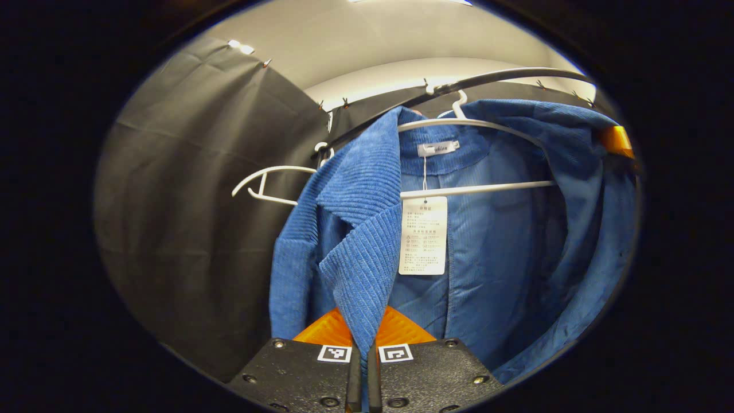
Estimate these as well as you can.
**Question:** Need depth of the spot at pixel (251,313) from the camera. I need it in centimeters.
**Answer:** 45.6 centimeters

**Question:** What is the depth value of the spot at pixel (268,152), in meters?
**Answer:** 0.629 meters

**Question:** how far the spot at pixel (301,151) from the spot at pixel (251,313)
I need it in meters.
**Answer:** 0.826 meters

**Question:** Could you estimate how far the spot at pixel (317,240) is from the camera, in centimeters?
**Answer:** 17.7 centimeters

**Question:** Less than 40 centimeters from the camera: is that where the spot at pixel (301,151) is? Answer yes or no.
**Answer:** no

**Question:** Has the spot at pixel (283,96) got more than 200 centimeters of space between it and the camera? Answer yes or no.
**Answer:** no

